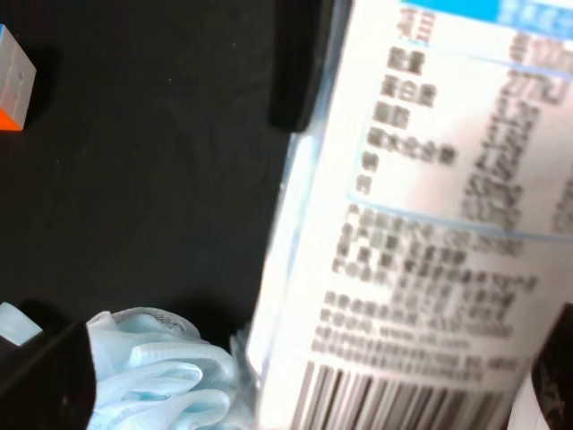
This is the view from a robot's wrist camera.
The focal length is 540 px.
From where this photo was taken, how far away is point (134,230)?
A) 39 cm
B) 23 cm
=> A
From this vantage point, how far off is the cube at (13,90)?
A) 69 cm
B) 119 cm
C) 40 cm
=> C
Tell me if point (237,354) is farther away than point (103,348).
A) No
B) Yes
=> B
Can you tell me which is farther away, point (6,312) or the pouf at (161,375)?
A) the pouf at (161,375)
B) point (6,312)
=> B
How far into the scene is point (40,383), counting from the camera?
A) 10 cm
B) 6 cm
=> A
